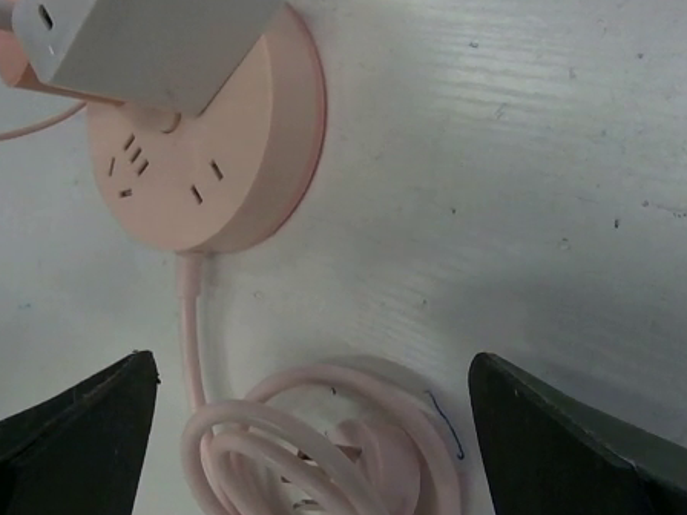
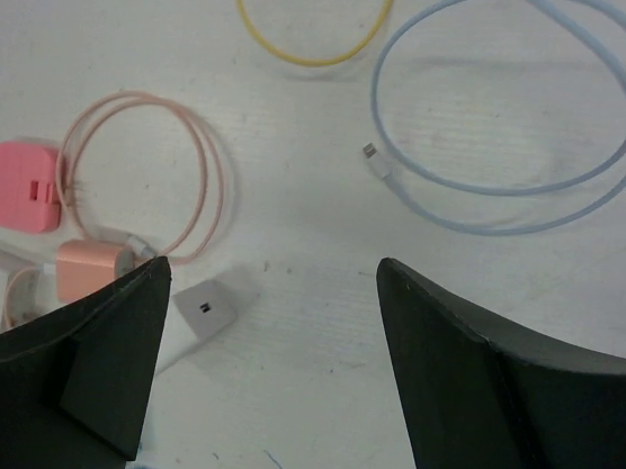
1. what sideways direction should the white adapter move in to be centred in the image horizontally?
Right.
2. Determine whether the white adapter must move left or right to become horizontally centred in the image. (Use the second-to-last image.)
Right.
